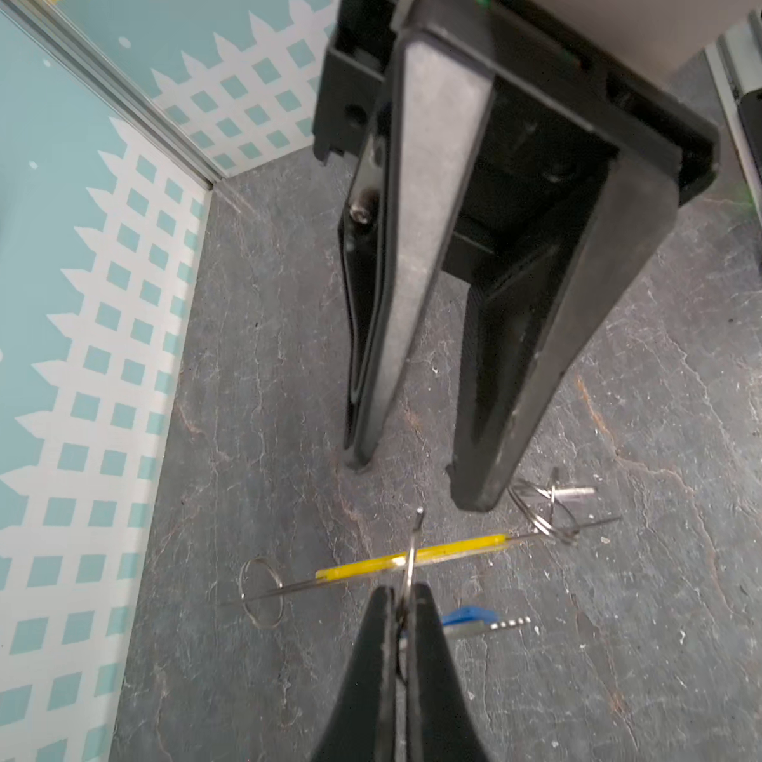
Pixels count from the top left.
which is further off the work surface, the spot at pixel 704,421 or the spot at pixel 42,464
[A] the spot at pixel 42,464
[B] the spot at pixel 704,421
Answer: [A] the spot at pixel 42,464
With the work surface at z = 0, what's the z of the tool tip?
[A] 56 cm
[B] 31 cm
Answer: [B] 31 cm
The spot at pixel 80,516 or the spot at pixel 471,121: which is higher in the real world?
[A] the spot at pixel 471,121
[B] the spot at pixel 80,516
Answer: [A] the spot at pixel 471,121
